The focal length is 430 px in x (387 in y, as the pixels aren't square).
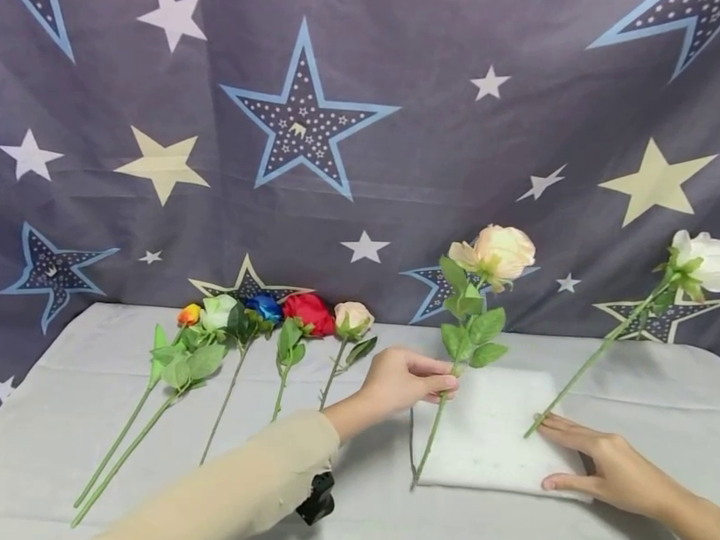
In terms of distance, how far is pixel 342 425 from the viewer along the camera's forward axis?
389 mm

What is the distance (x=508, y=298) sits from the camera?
66.5cm

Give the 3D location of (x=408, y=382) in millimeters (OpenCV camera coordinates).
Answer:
(49, 127, 432)

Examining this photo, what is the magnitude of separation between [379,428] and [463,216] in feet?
1.015

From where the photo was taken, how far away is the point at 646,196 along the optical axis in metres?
0.540

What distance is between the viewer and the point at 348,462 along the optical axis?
0.488 meters

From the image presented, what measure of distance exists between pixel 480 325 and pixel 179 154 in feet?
1.418

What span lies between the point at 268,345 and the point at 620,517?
18.73 inches

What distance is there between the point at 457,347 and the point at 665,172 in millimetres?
336

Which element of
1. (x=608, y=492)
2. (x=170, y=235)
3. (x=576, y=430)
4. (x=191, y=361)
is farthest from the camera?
(x=170, y=235)

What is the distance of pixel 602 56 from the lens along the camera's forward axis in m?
0.401

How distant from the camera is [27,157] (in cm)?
49.4

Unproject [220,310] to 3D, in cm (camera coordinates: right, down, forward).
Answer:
(-20.9, 6.8, 63.0)

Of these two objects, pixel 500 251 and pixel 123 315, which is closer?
pixel 500 251

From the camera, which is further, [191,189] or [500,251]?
[191,189]

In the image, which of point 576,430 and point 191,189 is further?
point 191,189

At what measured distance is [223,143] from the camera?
51.7 centimetres

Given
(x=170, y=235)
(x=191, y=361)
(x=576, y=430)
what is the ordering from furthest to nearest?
1. (x=170, y=235)
2. (x=191, y=361)
3. (x=576, y=430)

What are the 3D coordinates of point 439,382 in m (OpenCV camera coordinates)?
(0.085, 0.134, 0.457)

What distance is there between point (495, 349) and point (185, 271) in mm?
468

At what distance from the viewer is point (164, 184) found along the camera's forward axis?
21.76 inches

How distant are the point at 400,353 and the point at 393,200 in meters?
0.200

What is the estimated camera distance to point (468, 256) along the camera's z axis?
51.2cm
